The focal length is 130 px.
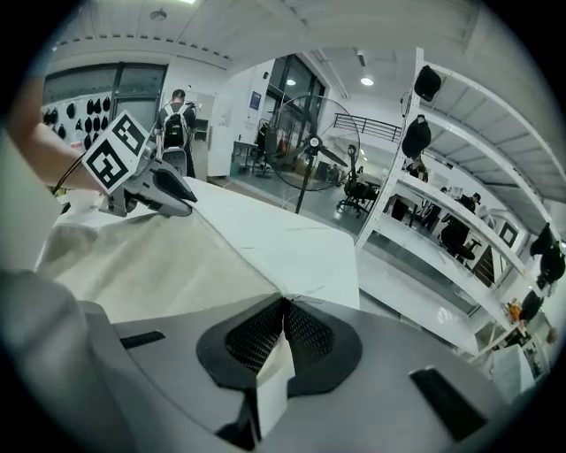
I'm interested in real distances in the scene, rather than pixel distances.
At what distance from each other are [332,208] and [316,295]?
220.6 cm

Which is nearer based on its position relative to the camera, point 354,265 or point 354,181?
point 354,265

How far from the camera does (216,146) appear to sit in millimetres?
2190

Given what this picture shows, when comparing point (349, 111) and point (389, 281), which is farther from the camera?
point (349, 111)

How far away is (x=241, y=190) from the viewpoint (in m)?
2.226

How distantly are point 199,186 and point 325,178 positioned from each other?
38.38 inches

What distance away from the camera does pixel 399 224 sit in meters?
1.003

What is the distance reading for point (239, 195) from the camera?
16.69 inches

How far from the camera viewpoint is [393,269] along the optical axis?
1.204m

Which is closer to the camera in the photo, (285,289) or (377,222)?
(285,289)

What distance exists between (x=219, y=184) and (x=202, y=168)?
1.608 feet

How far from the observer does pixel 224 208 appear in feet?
1.049

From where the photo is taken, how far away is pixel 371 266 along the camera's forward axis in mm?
1183

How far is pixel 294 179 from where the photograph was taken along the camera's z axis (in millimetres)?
1135

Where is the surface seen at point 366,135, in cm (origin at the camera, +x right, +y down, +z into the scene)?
(372.5, -421.7, 472.1)

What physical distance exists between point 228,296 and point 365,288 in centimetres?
115.3

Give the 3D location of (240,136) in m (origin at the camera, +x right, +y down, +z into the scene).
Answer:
(-1.048, -2.224, 2.746)
